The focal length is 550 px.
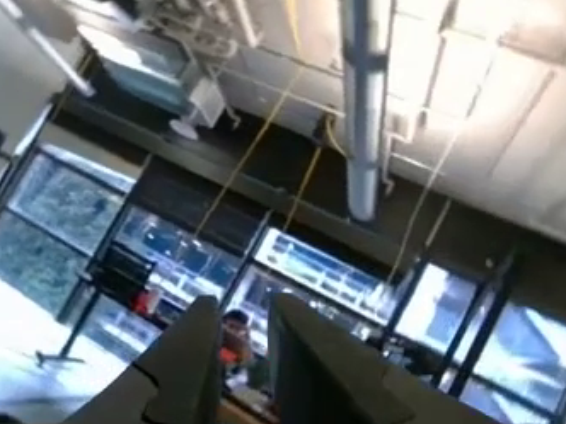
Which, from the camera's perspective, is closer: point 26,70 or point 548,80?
point 548,80

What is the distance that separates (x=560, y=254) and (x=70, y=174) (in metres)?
4.11

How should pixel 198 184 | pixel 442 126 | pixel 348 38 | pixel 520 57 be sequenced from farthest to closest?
pixel 198 184, pixel 442 126, pixel 520 57, pixel 348 38

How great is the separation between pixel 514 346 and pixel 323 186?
190.4cm

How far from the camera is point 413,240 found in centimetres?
475.2

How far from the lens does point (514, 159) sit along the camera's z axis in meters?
4.18

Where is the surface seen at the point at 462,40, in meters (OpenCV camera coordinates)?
(0.986, -0.964, 3.313)

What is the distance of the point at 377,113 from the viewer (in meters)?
3.12

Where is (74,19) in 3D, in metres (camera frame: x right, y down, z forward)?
(-1.791, -1.660, 4.542)

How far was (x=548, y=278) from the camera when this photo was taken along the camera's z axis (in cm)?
464.7

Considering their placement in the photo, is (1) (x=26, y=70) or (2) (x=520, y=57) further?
(1) (x=26, y=70)

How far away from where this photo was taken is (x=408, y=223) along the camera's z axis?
4794 mm

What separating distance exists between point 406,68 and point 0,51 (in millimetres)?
3064

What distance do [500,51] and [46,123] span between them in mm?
3731

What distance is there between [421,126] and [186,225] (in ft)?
6.61

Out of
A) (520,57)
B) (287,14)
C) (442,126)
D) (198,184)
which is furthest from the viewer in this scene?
(198,184)

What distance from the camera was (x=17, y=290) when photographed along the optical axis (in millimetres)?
4381

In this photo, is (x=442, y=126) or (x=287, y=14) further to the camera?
(x=442, y=126)

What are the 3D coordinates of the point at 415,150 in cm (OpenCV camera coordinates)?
(102.4, -48.6, 464.4)

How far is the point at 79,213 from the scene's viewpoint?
463.5cm

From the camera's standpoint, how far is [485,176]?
4531mm

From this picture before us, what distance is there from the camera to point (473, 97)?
3741mm

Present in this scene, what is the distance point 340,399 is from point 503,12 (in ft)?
10.92
